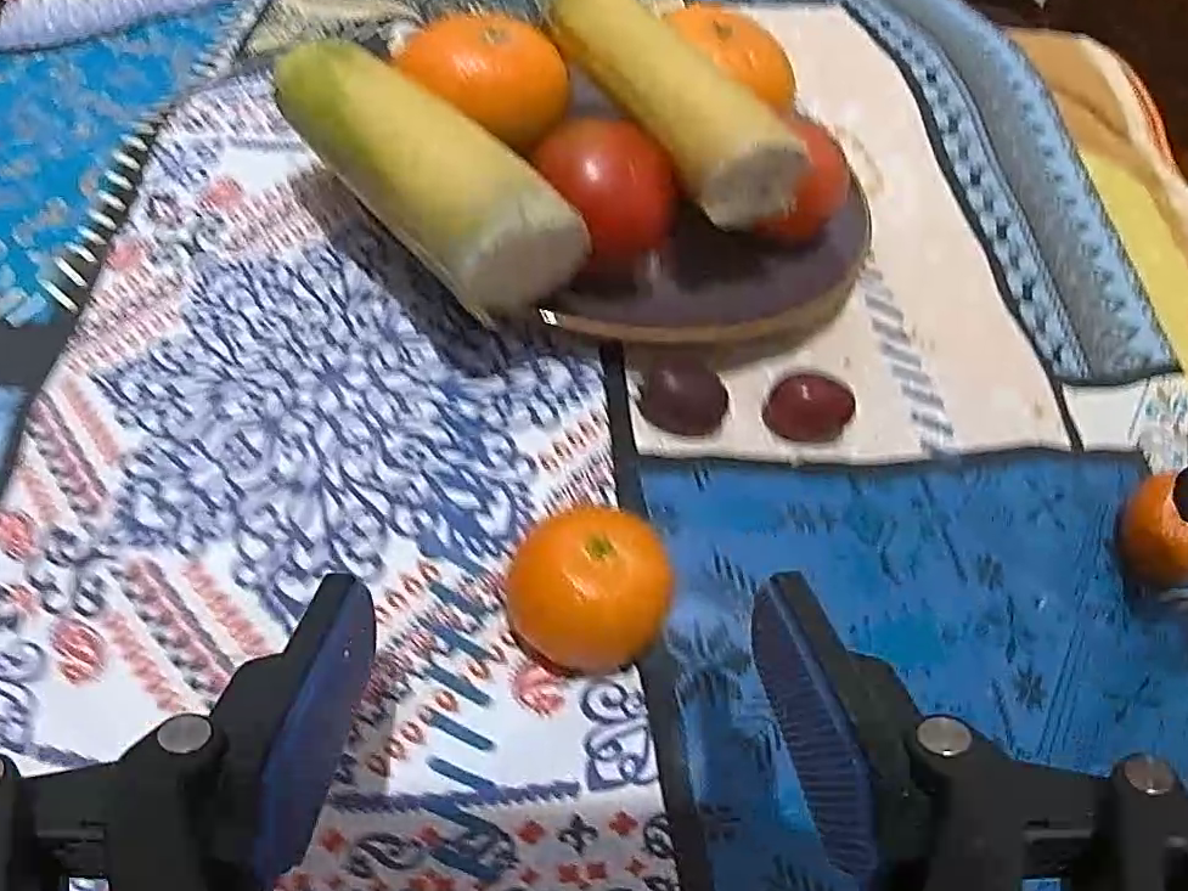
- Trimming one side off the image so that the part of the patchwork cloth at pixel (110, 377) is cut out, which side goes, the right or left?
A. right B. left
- B. left
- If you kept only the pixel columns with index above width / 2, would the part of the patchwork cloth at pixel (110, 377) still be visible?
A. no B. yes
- A. no
